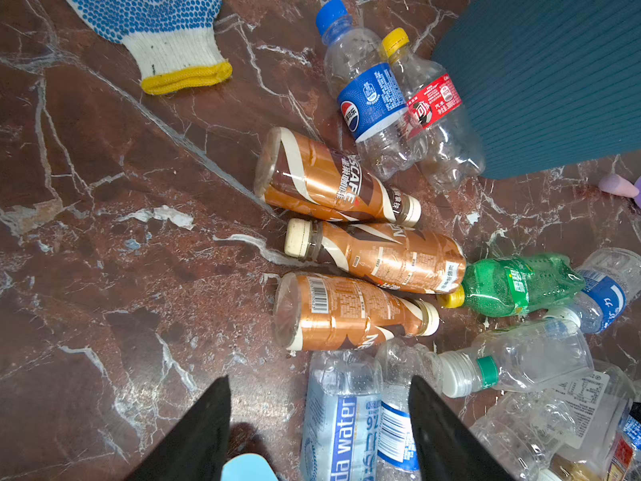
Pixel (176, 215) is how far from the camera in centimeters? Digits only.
23.0
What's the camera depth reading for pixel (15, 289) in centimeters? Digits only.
19.1
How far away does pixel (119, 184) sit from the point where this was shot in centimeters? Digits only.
21.7
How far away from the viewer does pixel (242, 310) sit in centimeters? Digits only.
24.2
